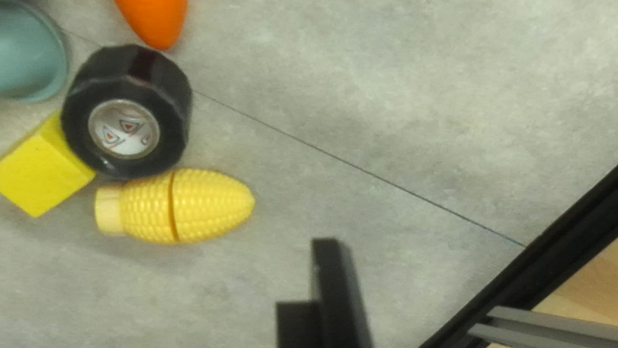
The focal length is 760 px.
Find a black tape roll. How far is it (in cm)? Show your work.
Pixel: (129, 95)
Endpoints: (68, 91), (187, 131)
Size in the image = √((187 − 68)² + (131 − 91)²) = 126 px
True size ≈ 5.3 cm
Depth = focal length × true size ÷ size in the image = 760 × 5.3 ÷ 126 = 32.0 cm
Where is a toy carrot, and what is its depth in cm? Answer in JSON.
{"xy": [152, 8], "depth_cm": 29.6}
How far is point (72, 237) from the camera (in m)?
0.421
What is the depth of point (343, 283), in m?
0.128
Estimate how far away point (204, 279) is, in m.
0.441
